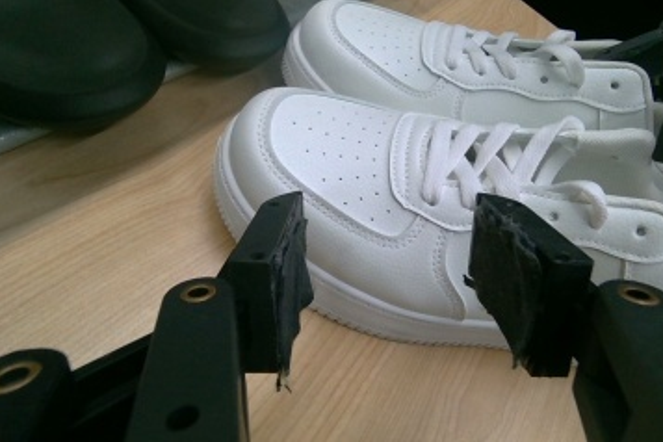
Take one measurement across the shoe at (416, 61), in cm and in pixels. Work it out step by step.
Actual size: about 19.3 cm
Edge pixels: (287, 43), (651, 96)
Size in pixels = sqrt((651 - 287)^2 + (96 - 43)^2) = 368 px
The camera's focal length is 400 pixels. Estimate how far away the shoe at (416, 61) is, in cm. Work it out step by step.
Distance = focal length * actual size / size in pixels = 400 * 19.3 / 368 = 21.0 cm
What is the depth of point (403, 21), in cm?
23.9
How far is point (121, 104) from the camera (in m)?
0.184
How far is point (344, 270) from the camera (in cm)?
17.4
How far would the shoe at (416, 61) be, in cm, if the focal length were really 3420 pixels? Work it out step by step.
Distance = focal length * actual size / size in pixels = 3420 * 19.3 / 368 = 179.4 cm
